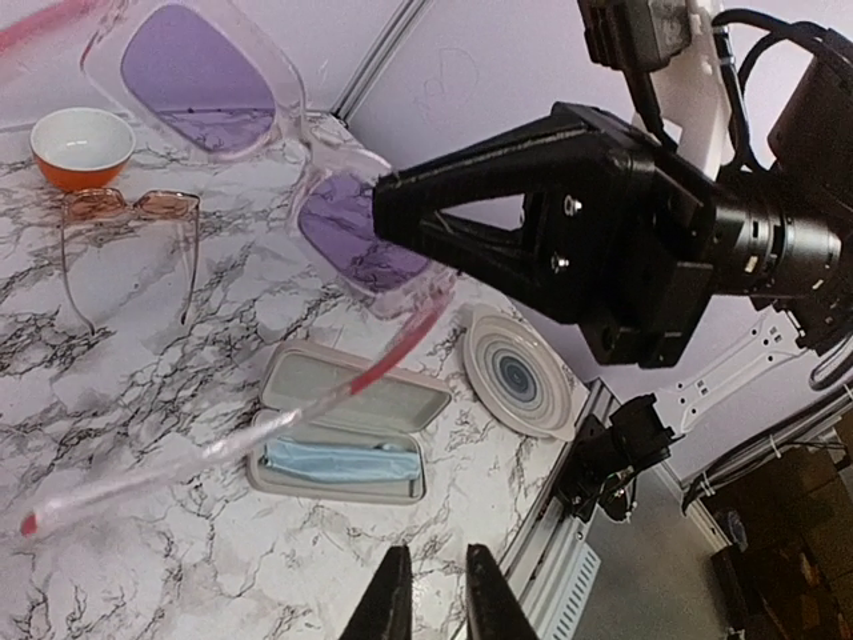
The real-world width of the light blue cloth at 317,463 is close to 3 cm.
